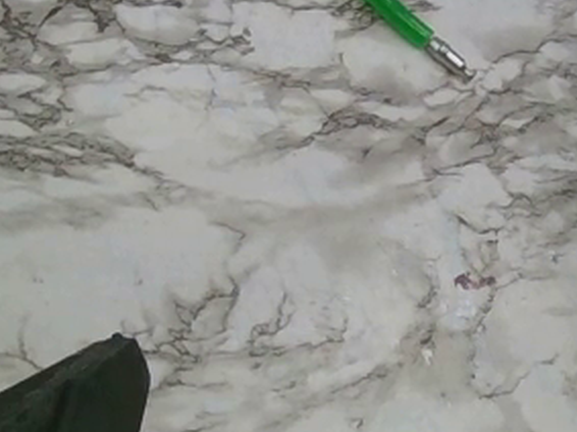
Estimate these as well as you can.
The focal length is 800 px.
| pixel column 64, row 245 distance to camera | 14.5 inches |
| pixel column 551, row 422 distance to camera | 15.8 inches |
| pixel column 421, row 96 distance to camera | 17.8 inches |
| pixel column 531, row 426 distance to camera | 15.7 inches |
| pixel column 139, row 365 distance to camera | 6.0 inches |
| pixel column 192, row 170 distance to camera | 15.7 inches |
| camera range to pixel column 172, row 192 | 15.4 inches |
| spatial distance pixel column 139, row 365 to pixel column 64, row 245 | 9.0 inches |
